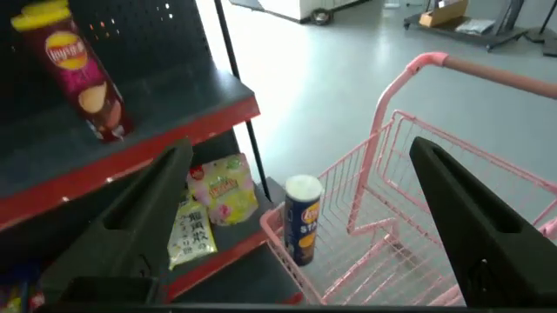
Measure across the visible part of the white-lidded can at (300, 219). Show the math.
Actual size ~ 6.6 cm
Opposite edges: (283, 219), (316, 220)
Apparent size = sqrt((316 - 283)**2 + (220 - 219)**2) = 33 px
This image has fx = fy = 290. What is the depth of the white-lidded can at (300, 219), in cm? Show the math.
Distance = focal length * actual size / apparent size = 290 * 6.6 / 33 = 58.0 cm
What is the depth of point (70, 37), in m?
0.404
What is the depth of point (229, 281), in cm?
113.7
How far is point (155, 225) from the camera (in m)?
0.087
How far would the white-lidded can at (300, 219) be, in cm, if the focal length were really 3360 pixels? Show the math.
Distance = focal length * actual size / apparent size = 3360 * 6.6 / 33 = 672.0 cm
